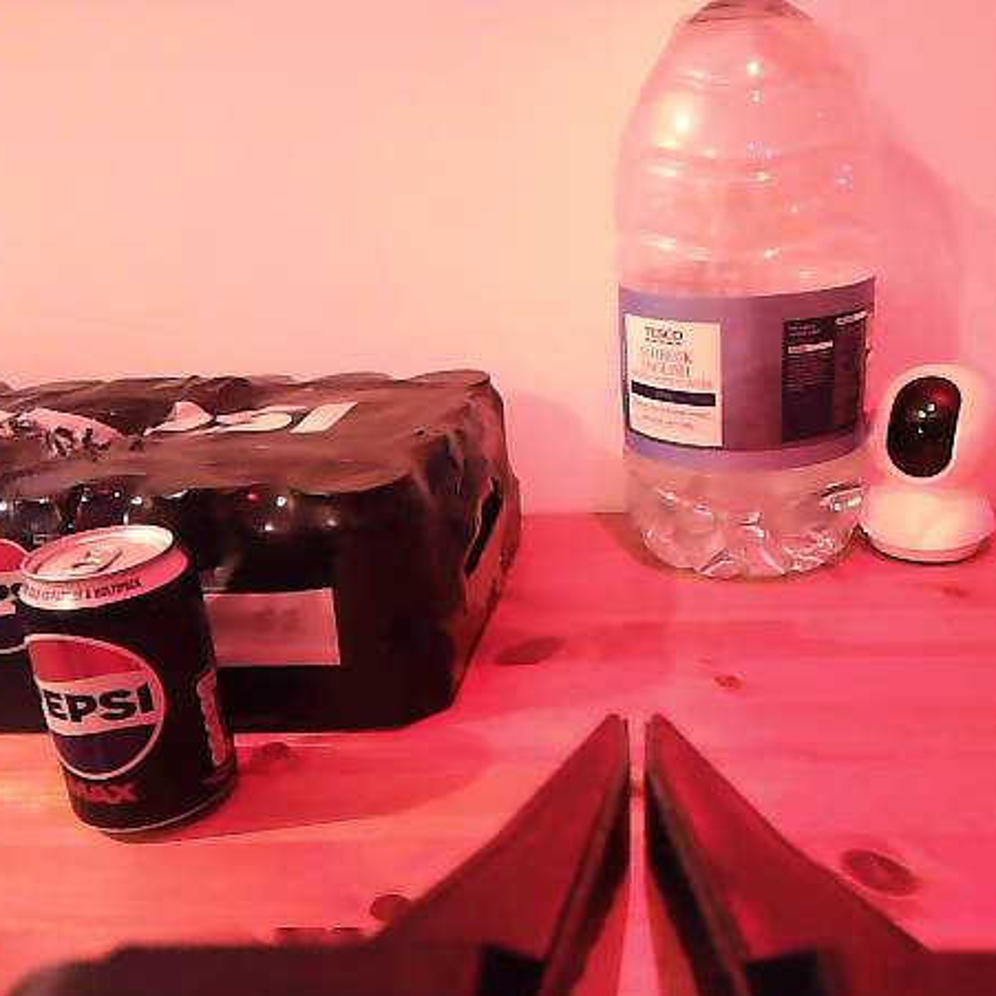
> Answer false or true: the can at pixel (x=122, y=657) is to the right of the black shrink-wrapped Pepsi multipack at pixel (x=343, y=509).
false
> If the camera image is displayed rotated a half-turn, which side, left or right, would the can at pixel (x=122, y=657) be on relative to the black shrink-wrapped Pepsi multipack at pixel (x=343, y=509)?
right
